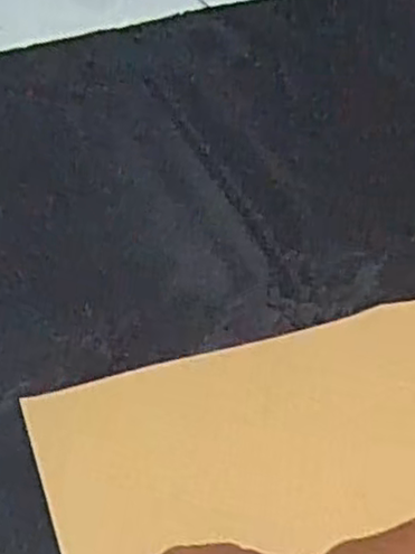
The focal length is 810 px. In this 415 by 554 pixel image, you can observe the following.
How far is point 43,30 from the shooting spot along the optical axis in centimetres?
126.8

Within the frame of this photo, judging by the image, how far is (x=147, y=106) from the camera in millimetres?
900

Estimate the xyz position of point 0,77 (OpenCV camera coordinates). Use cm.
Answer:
(-25.4, -24.3, 97.7)

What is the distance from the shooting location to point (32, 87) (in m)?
0.941

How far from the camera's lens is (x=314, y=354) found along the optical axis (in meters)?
0.644

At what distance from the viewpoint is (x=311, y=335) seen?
64.9 cm

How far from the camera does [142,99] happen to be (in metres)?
0.914

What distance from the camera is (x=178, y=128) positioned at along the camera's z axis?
87.9 cm

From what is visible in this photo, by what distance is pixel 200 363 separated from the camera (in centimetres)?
62.1

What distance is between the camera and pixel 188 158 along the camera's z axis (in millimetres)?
861
